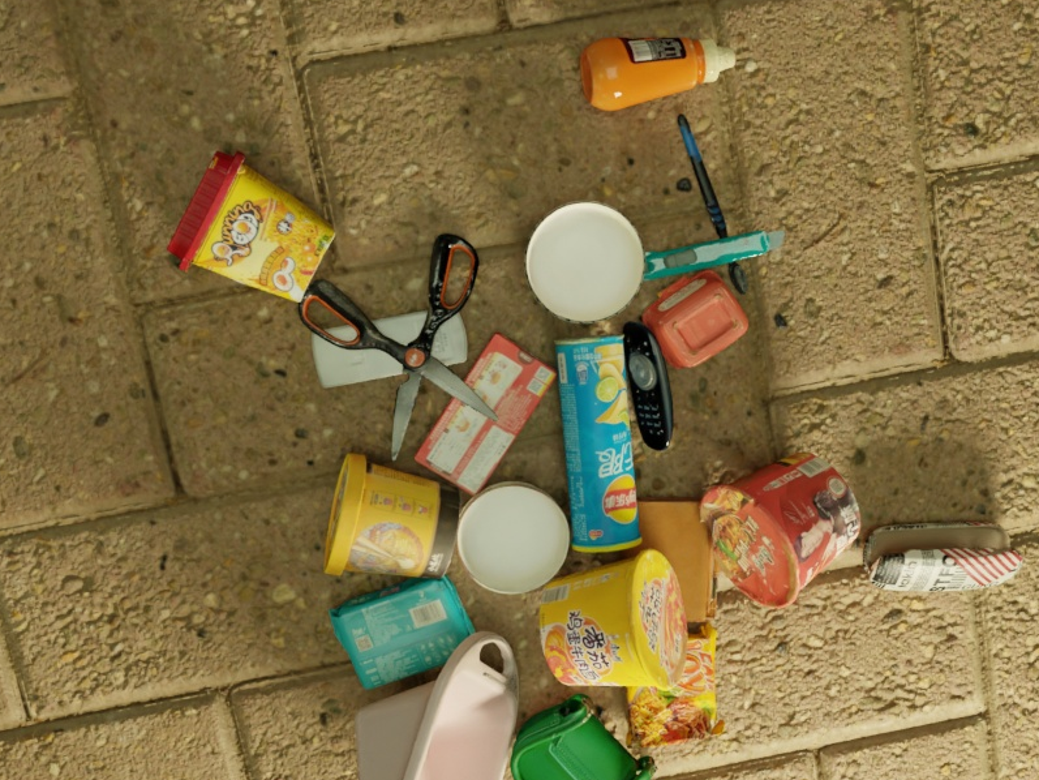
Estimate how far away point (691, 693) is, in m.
1.25
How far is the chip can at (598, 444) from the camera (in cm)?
118.9
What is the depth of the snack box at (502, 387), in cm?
120.2
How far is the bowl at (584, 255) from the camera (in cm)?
116.4
